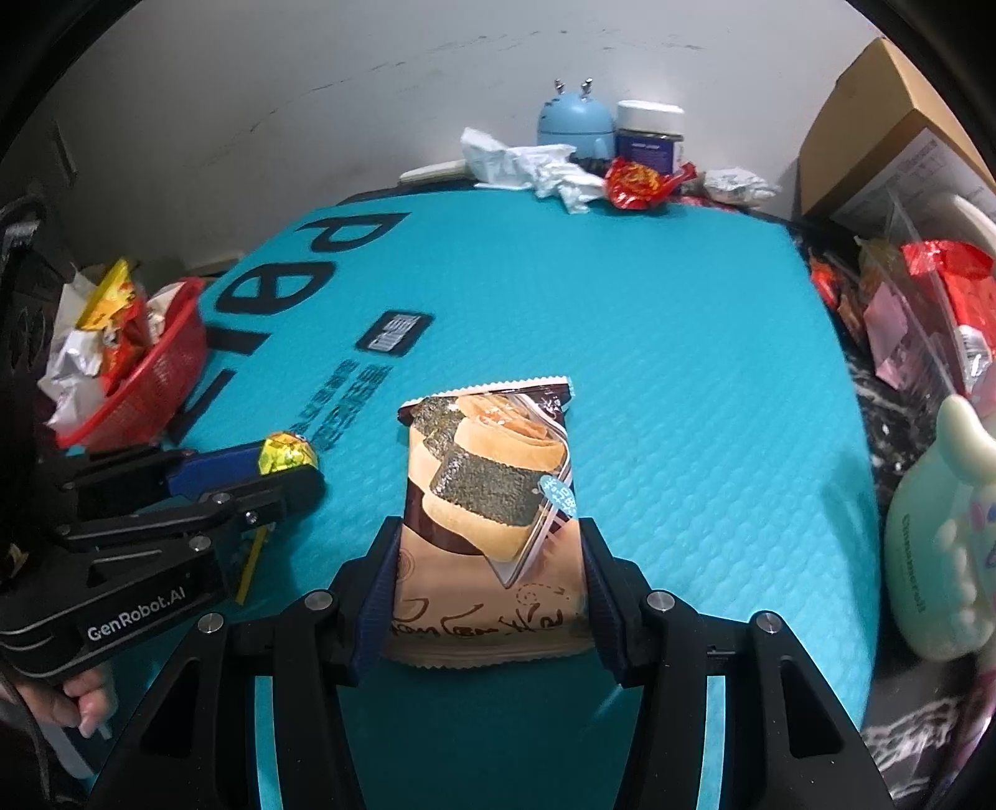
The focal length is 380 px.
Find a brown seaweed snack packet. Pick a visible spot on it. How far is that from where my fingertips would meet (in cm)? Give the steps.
Where the fingertips would meet: pixel (494, 531), depth ≈ 12.9 cm
Brown seaweed snack packet: pixel (489, 558), depth ≈ 10.1 cm
Forward = object depth - fingertip depth = 10.1 - 12.9 = -2.8 cm
Right of the fingertips ≈ -0.1 cm
Down from the fingertips ≈ 0.0 cm
Straight-line distance = √(forward² + right² + down²) = √((-2.8)² + (-0.1)² + 0.0²) = 2.8 cm
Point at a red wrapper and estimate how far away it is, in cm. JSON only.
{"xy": [634, 187], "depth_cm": 26.0}
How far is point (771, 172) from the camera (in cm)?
26.6
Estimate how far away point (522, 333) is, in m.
0.194
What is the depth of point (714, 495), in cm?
12.1
